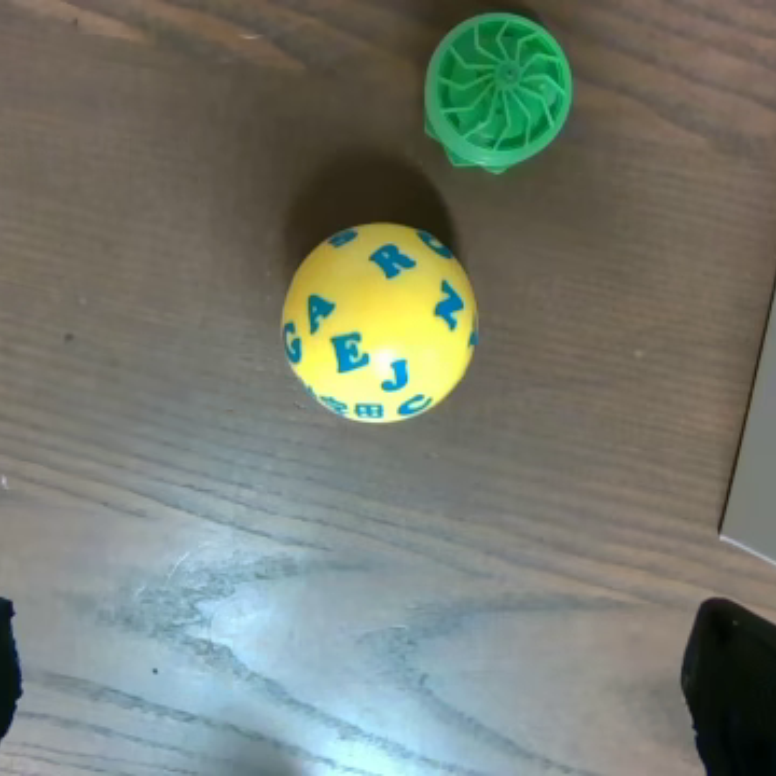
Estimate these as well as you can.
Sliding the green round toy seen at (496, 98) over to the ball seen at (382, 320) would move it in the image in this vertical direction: down.
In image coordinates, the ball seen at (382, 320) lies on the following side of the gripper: right.
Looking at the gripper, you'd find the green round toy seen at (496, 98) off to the right in this shot.
